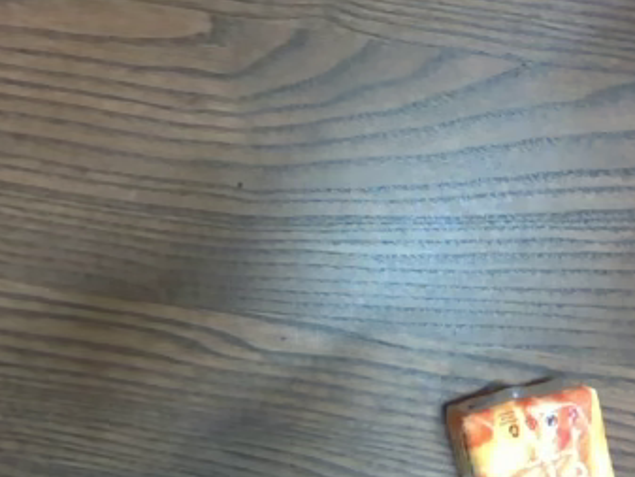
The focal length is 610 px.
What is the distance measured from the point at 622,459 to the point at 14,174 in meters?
0.28

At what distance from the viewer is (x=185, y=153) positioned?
0.826 ft

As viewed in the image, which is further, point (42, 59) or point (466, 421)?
point (42, 59)

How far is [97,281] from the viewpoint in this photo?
0.808ft

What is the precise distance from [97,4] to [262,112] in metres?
0.08

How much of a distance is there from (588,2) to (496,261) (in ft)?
0.38

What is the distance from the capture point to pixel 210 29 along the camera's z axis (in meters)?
0.26

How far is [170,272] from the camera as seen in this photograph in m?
0.25

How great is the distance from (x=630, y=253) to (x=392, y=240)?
3.90 inches

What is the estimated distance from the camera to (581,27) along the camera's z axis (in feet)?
0.86

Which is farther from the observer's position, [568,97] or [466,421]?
[568,97]

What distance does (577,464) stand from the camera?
0.22 meters

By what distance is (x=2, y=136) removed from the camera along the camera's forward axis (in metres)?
0.25

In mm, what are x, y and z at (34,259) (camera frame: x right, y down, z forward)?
(-116, 9, 246)

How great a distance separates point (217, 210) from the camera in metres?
0.25

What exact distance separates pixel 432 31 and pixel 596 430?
169 mm

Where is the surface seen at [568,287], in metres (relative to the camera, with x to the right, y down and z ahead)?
(0.103, 0.020, 0.256)

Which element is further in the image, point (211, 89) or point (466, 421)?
point (211, 89)

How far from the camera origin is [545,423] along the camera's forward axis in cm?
22.2

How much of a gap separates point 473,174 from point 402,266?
0.05m

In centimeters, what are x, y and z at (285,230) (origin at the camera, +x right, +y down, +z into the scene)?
(-1.3, -0.3, 25.1)
